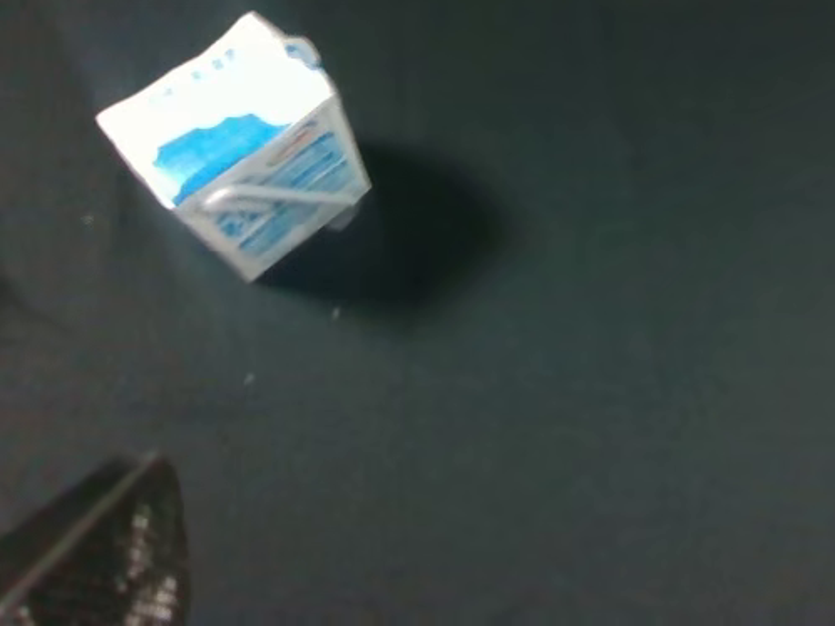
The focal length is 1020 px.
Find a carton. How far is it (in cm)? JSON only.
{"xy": [236, 139], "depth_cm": 32.8}
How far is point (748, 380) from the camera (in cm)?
42.7
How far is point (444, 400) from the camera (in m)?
0.415
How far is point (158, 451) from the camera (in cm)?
40.2
